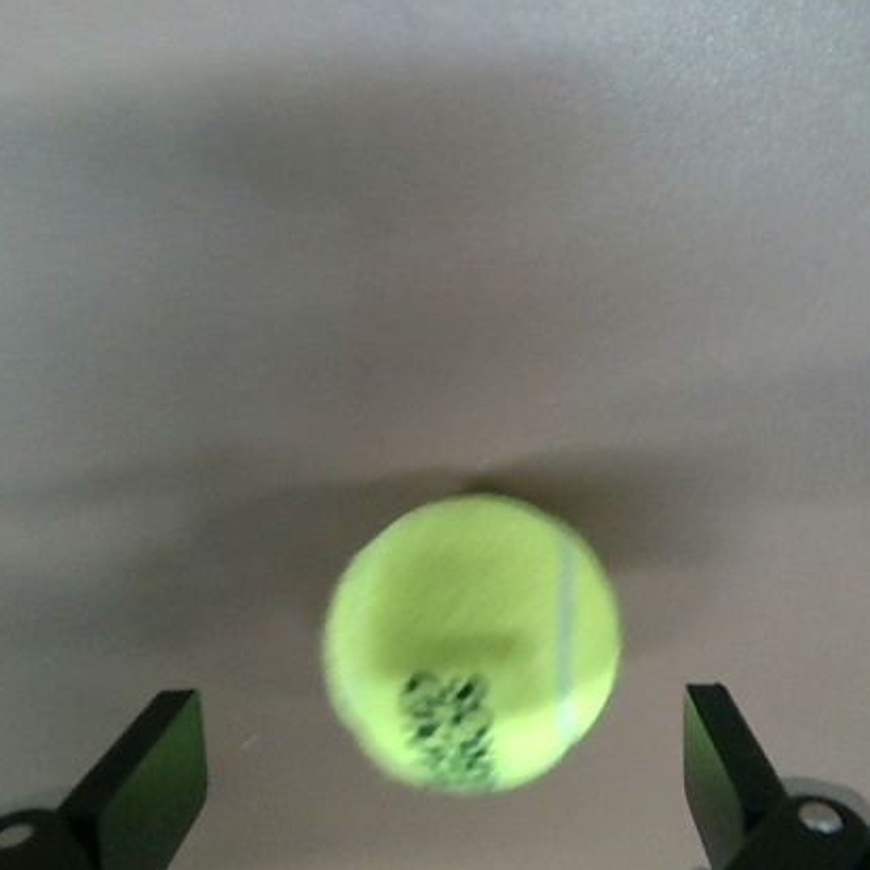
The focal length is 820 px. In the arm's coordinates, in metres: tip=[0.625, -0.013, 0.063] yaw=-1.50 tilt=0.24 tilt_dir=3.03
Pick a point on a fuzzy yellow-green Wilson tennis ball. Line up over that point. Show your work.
Fuzzy yellow-green Wilson tennis ball: at (474, 623)
Where the gripper would land: (448, 680)
Offset right in the picture: about 0.006 m
Offset up in the picture: about 0.010 m
Picture right, in the arm's axes = (cos(yaw), sin(yaw)) = (cos(-1.50), sin(-1.50)) = (0.071, -0.997)
Picture up, in the arm's axes = (-sin(yaw), cos(yaw)) = (0.997, 0.071)
Move = offset right * picture right + offset up * picture up = 0.006 * (0.071, -0.997) + 0.010 * (0.997, 0.071) = (0.010, -0.005) m
Target = tip + move = (0.625, -0.013) + (0.010, -0.005) = (0.635, -0.018) m
Length of the move = sqrt(0.010^2 + (-0.005)^2) = 0.011 m
Lined up already (within 0.02 m)? 0.011 < 0.02, so yes
